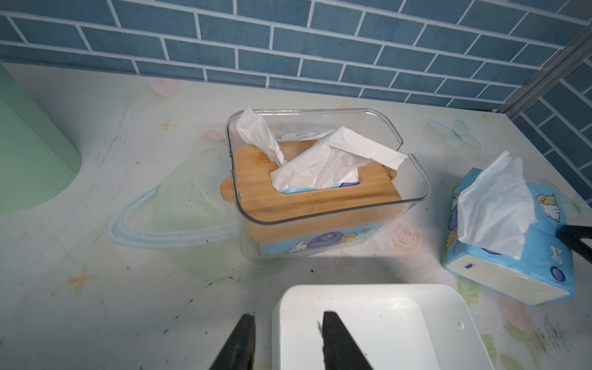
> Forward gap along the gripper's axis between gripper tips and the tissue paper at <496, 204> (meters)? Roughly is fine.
Roughly 0.15 meters
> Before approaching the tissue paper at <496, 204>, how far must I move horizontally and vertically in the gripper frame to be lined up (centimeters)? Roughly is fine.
Right 24 centimeters, down 3 centimeters
